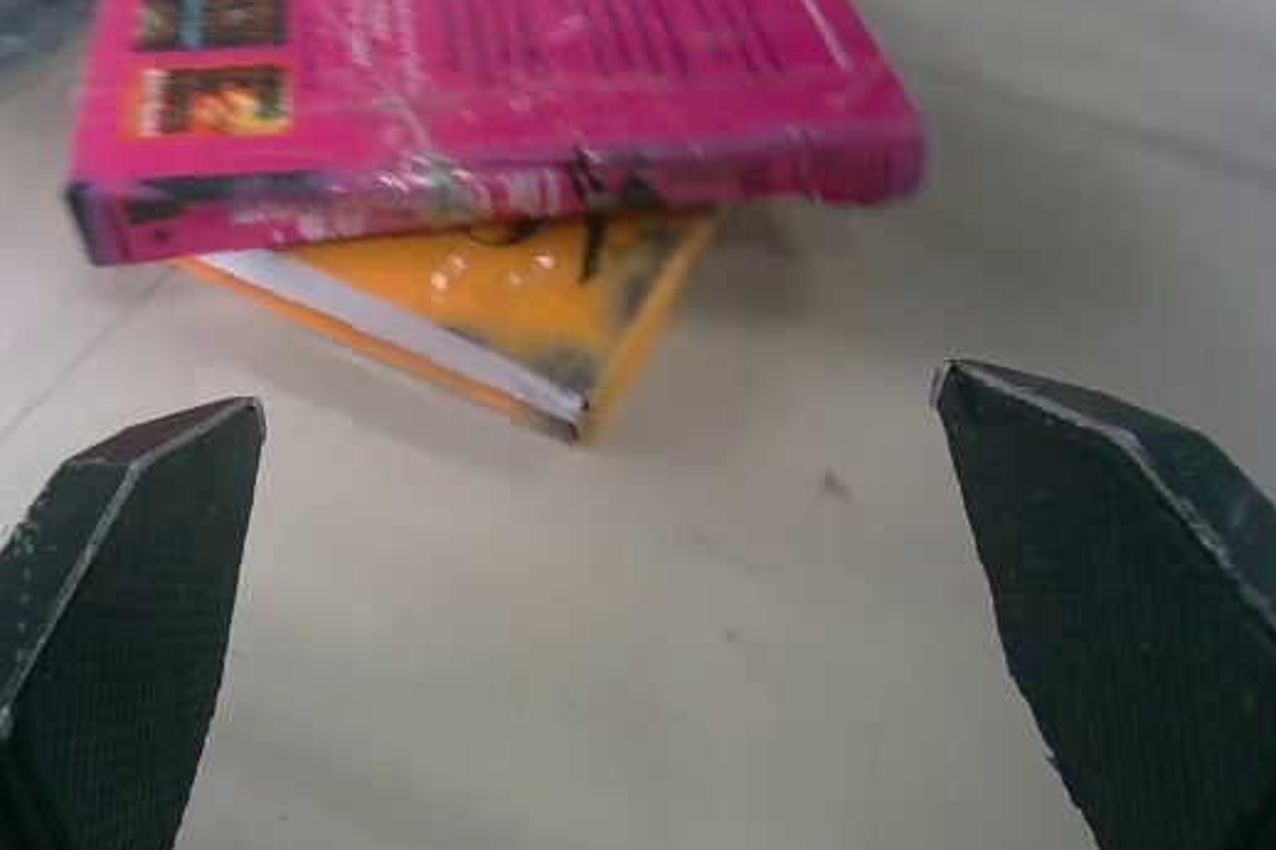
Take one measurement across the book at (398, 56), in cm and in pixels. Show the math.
Actual size ≈ 20.5 cm
Endpoints: (88, 81), (859, 20)
Size in pixels = √((859 − 88)² + (81 − 20)²) = 773 px
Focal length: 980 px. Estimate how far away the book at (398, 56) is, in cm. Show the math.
Distance = focal length × actual size / size in pixels = 980 × 20.5 / 773 = 26.0 cm
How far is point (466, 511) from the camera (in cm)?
20.7
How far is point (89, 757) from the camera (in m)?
0.064
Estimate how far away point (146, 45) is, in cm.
25.2
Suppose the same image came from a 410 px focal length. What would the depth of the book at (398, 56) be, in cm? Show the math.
Distance = focal length × actual size / size in pixels = 410 × 20.5 / 773 = 10.9 cm
